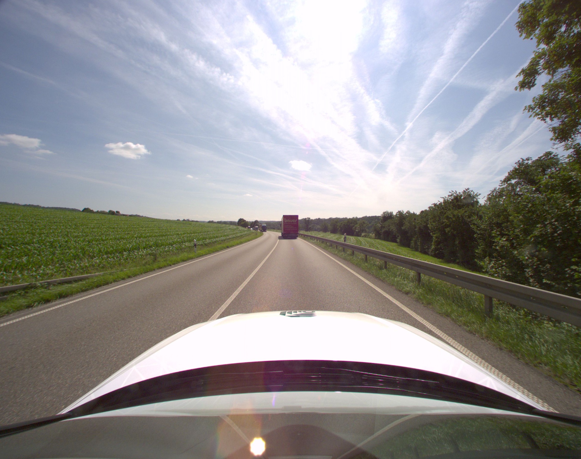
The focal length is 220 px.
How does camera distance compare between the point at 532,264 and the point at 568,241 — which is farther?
the point at 532,264

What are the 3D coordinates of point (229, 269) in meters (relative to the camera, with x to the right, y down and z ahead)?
(-2.54, 1.61, 8.51)

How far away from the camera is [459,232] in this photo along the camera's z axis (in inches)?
1013

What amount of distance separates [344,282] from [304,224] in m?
29.1

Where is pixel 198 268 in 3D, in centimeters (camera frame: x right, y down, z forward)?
(-396, 163, 890)

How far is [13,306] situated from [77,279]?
1.73 meters

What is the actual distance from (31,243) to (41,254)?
143 inches

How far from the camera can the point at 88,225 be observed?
3375cm

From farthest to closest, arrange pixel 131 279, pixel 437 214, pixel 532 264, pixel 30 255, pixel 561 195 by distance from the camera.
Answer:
pixel 437 214 → pixel 30 255 → pixel 131 279 → pixel 532 264 → pixel 561 195

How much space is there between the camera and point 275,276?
7008 millimetres

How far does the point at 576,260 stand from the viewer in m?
4.07

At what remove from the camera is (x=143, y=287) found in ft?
19.6

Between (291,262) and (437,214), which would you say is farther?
(437,214)

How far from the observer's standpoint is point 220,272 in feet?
26.3

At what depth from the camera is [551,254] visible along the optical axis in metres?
4.72

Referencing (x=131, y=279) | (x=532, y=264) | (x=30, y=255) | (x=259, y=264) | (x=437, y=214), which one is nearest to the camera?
(x=532, y=264)

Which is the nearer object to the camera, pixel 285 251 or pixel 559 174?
pixel 559 174

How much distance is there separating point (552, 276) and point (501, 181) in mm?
16601

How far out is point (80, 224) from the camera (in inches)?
1274

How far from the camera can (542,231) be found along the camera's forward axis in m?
4.87

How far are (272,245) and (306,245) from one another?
10.5 feet

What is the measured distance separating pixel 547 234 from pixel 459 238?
84.4 feet

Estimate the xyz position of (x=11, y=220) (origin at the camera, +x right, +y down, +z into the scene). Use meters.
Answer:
(-36.95, -1.04, 28.39)
